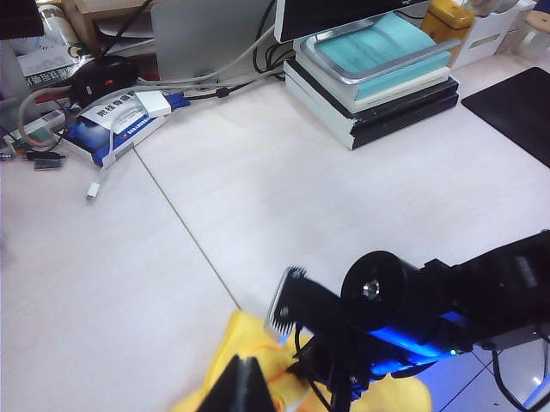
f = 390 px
<question>How far across, left or right, is the yellow cloth @ <241, 339> from the jaws?</question>
<answer>0.041 m left.</answer>
<question>Looking at this photo, what's the depth of the yellow cloth @ <241, 339>?</question>
<answer>Approx. 0.449 m.</answer>
